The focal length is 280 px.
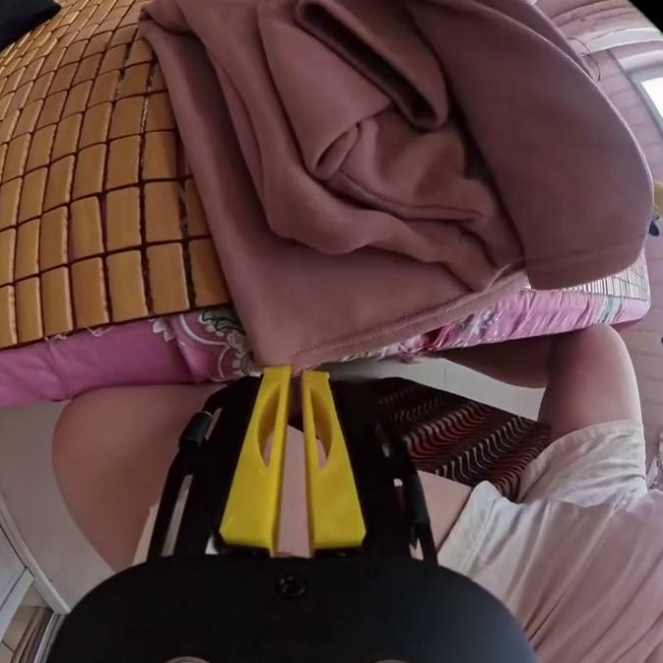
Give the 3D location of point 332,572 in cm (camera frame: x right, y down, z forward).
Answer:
(0.2, 4.8, 4.2)

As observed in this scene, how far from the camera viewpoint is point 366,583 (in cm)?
4.0

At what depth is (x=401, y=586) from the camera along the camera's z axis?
0.131 feet

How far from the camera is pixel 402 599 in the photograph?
3.7cm

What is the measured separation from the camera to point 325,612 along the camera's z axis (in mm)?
34

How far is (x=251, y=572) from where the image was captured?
0.040 metres

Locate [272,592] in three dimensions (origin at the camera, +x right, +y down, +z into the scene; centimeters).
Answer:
(-1.0, 5.0, 3.7)

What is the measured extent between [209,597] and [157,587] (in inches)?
0.46

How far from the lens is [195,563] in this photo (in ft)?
0.130

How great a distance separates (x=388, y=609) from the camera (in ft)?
0.116

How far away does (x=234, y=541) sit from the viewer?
0.051 meters

